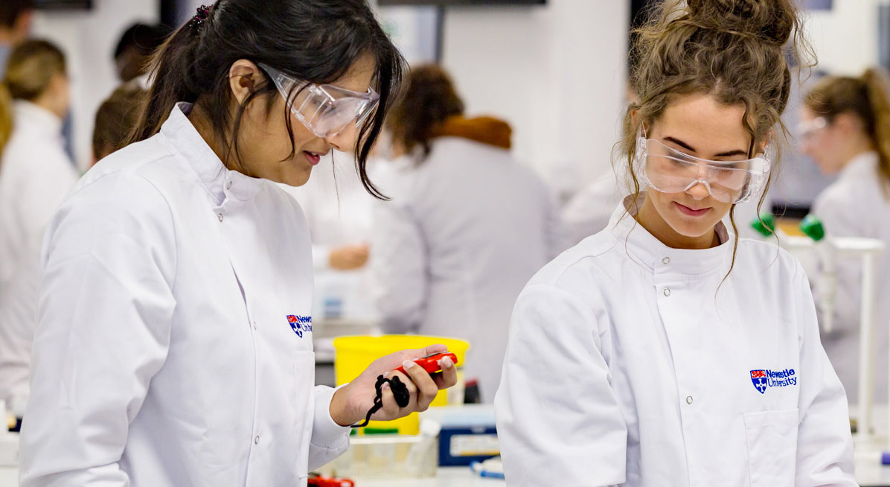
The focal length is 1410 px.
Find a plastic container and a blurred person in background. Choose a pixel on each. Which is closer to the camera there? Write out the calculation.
Plastic container: pixel (387, 345), depth ≈ 230.3 cm
Blurred person in background: pixel (457, 226), depth ≈ 332.4 cm
Compare the depths: 230.3 < 332.4
Closer: plastic container
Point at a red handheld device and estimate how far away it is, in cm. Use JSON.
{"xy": [432, 362], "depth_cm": 197.2}
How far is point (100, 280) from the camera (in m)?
1.732
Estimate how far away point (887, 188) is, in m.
3.291
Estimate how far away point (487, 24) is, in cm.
426.7
